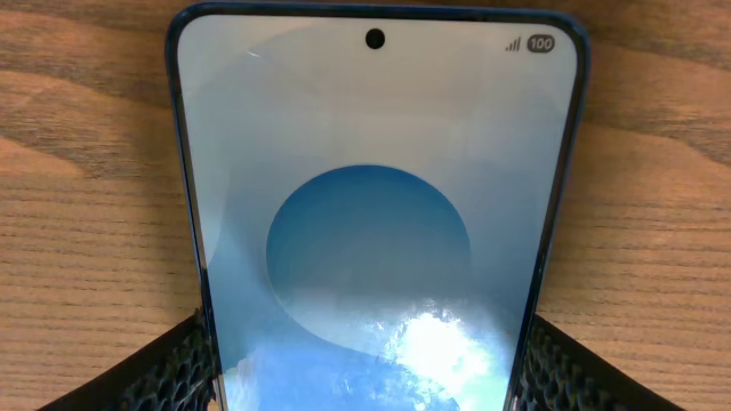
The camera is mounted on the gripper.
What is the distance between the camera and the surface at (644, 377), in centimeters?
10.0 cm
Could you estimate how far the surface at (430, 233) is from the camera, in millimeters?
77 mm
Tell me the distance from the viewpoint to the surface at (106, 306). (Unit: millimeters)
95 mm
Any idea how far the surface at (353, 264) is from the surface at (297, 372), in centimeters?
3.4 cm
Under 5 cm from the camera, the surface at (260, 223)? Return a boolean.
false
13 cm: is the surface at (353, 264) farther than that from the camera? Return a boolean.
false
